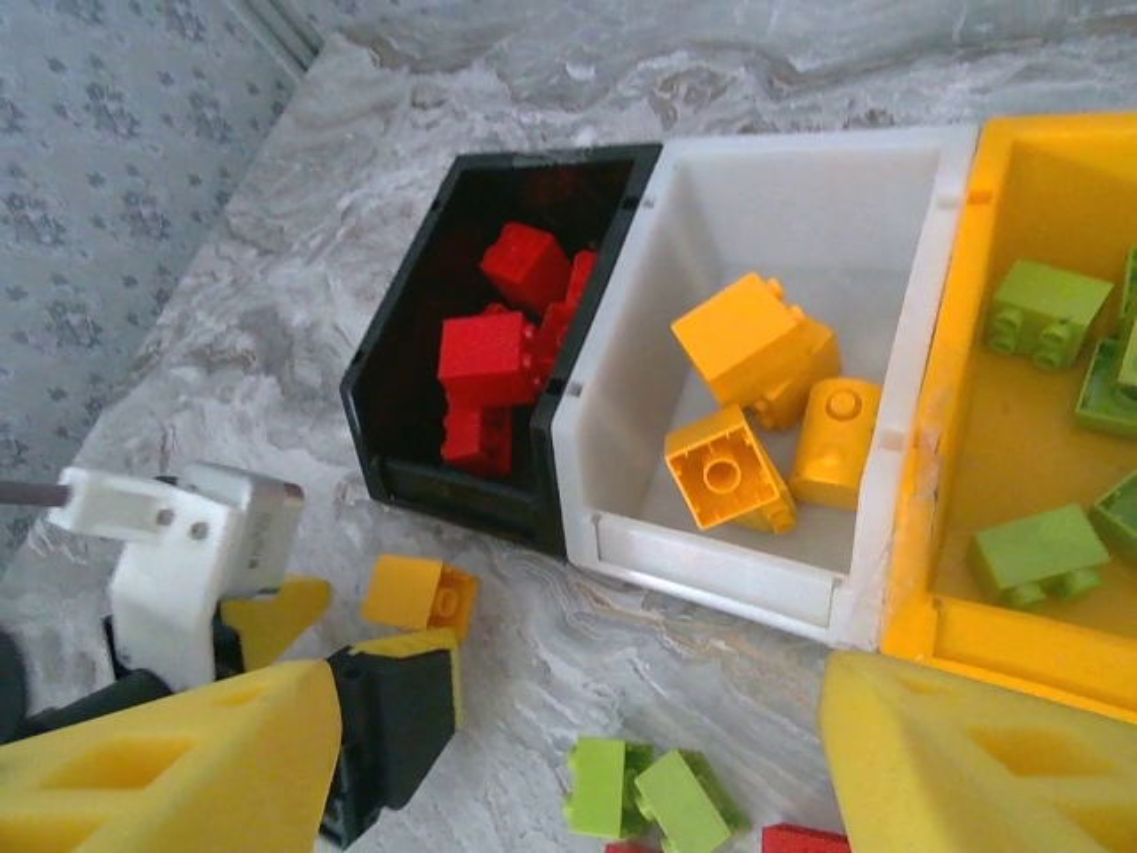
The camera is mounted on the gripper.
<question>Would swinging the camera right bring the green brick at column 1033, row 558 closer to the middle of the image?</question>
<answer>yes</answer>
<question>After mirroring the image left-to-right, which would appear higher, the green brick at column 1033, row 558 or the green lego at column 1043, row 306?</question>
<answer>the green lego</answer>
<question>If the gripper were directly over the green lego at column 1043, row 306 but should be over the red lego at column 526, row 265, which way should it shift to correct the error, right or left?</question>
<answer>left</answer>
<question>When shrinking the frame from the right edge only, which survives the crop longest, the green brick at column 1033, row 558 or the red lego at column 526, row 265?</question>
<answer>the red lego</answer>
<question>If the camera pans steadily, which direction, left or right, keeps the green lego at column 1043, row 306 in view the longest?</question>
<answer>right</answer>
